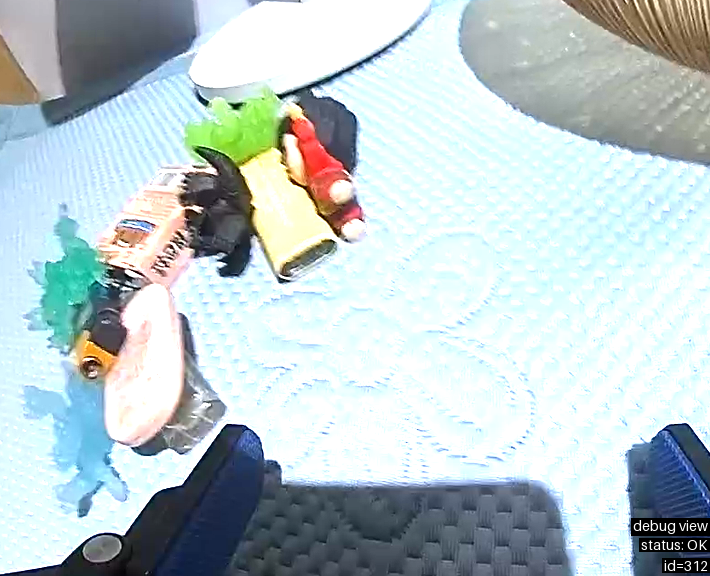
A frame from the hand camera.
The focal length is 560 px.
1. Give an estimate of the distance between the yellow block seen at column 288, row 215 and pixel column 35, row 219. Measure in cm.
Roughly 22.2 cm
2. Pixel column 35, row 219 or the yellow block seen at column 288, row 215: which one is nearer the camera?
The yellow block seen at column 288, row 215
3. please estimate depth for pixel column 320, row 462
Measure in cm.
Roughly 14.7 cm
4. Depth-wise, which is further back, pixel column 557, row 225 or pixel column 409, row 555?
Pixel column 557, row 225
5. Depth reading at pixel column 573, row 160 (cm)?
Roughly 18.1 cm
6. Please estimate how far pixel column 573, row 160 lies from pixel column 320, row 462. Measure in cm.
Roughly 13.0 cm
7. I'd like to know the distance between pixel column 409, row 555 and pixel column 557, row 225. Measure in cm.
Roughly 10.7 cm
